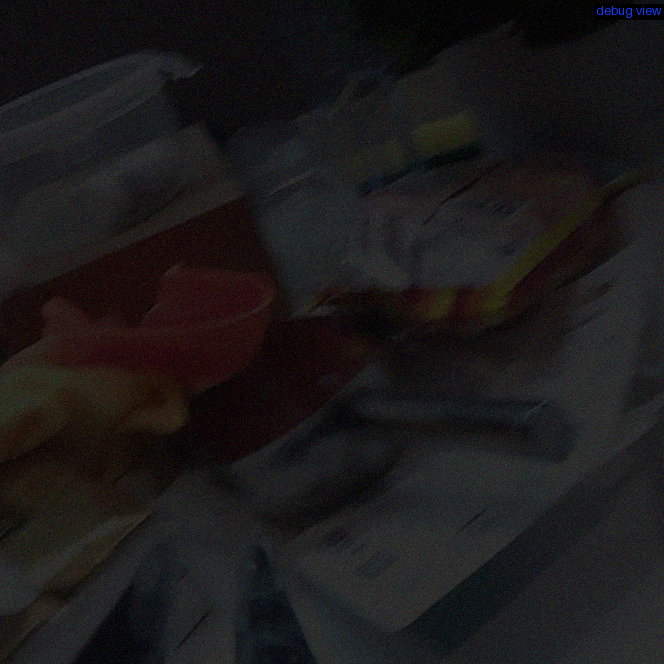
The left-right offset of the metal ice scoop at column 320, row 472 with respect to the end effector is one inch right.
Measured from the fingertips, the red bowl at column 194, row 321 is eleven inches away.
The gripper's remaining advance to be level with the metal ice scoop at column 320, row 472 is six inches.
